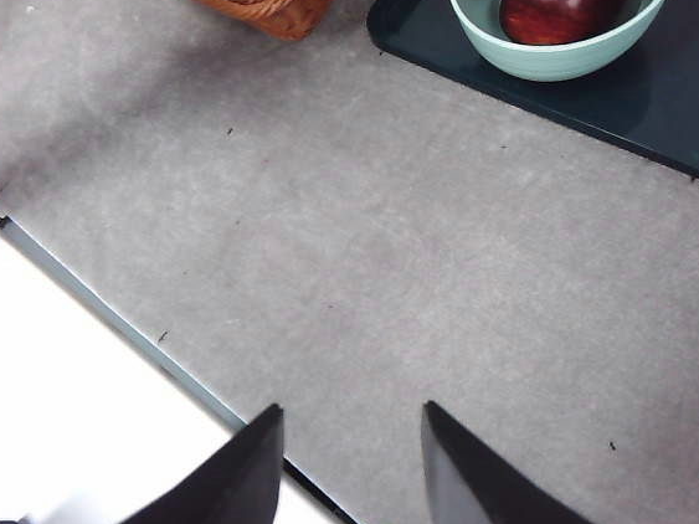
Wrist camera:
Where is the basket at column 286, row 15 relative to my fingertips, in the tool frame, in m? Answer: The TCP reaches the basket at column 286, row 15 after a tool-frame translation of 0.044 m left, 0.107 m up and 0.321 m forward.
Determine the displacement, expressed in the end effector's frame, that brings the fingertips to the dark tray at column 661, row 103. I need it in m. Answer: The hand-frame displacement from the fingertips to the dark tray at column 661, row 103 is 0.176 m right, 0.054 m up and 0.231 m forward.
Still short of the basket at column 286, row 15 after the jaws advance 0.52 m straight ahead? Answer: no
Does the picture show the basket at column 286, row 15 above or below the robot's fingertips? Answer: The basket at column 286, row 15 appears above the robot's fingertips in the picture.
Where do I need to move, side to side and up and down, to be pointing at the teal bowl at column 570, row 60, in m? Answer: To line the gripper up with the teal bowl at column 570, row 60, it should move 0.115 m right and 0.077 m up.
